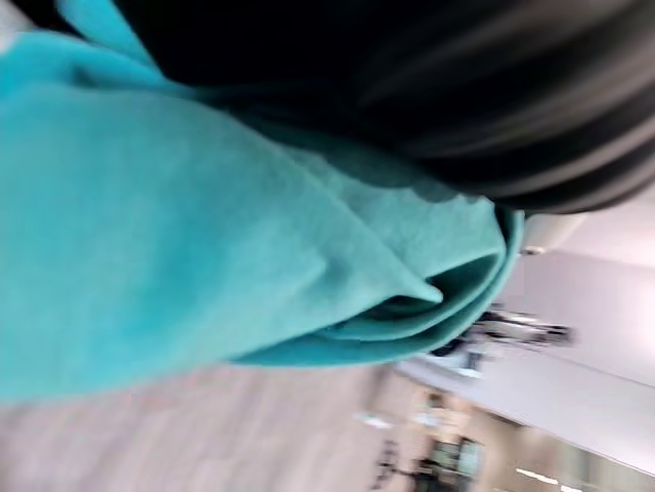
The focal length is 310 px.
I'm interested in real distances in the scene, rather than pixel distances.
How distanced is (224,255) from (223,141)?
0.023m

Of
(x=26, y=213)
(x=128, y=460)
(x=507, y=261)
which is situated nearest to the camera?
(x=26, y=213)

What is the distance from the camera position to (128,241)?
2.52 inches

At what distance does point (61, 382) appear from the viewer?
2.52 inches

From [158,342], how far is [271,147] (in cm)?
4.9

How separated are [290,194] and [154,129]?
0.099 feet

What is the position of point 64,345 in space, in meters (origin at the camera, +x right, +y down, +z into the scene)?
(-0.056, 0.019, 0.064)

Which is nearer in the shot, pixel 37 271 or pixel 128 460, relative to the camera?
pixel 37 271

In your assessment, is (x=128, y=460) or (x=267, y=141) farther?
(x=128, y=460)

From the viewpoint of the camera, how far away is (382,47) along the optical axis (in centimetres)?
6.2

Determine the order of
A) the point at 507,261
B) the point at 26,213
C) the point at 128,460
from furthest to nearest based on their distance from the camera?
1. the point at 128,460
2. the point at 507,261
3. the point at 26,213

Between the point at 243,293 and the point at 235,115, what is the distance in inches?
1.78

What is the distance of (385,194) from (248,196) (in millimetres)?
31

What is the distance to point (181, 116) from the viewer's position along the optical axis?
0.063 m

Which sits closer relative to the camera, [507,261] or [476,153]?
[476,153]

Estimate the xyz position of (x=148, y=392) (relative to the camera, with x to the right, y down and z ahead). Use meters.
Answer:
(-0.552, 0.402, 0.915)

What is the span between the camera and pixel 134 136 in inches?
2.54

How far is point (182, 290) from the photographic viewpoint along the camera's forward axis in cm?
6.6

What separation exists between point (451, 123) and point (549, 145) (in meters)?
0.020

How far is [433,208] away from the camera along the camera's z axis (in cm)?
7.4

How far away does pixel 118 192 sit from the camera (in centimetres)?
6.2

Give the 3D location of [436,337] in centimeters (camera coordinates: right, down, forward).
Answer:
(2.9, 2.4, 8.9)

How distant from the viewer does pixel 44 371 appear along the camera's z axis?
0.063 m
